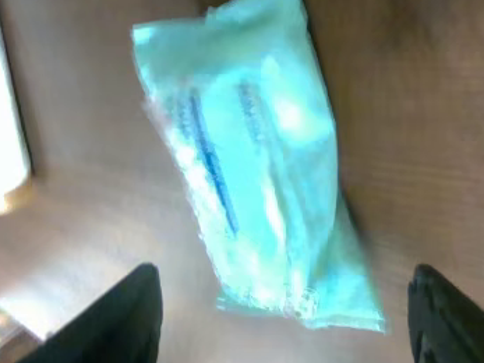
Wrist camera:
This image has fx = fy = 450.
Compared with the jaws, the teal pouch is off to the left.
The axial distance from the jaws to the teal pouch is 6.5 centimetres.
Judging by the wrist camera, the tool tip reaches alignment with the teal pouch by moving up.
